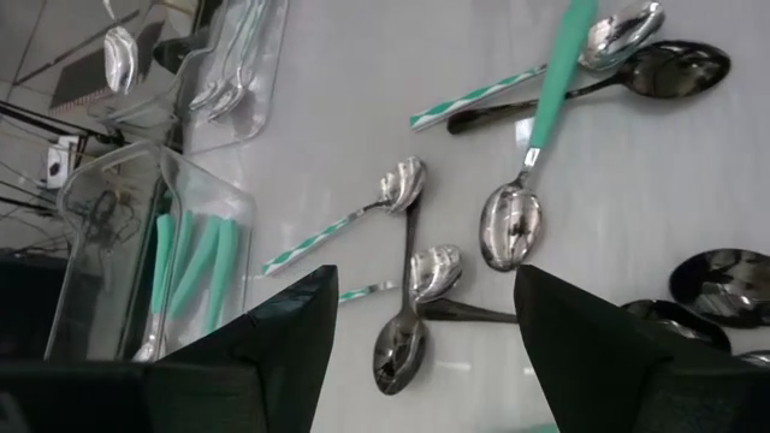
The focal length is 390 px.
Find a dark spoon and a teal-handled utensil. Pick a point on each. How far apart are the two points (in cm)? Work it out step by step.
Dark spoon: at (720, 280), depth ~ 18.6 cm
Teal-handled utensil: at (205, 253), depth ~ 39.1 cm
Gap in the image plane ~ 34.4 cm
Depth gap = 39.1 - 18.6 = 20.5 cm
Straight-line distance = sqrt(gap in the image plane**2 + depth gap**2) = sqrt(34.4**2 + 20.5**2) = 40.0 cm
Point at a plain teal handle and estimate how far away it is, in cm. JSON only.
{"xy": [570, 41], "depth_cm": 25.9}
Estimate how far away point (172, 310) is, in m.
0.392
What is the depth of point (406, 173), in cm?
29.9
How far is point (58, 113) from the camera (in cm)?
307.7
